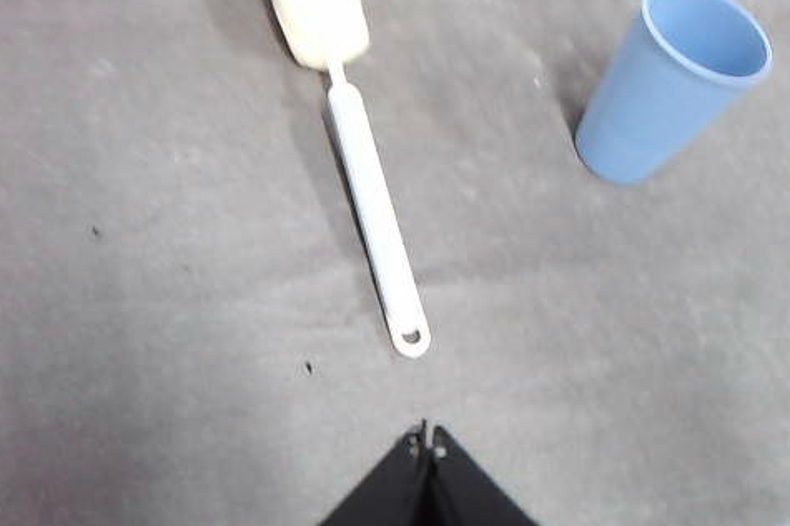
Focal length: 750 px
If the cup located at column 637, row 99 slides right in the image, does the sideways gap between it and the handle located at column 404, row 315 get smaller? no
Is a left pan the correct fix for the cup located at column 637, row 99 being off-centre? no
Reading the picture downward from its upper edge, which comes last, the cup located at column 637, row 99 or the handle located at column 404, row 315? the handle
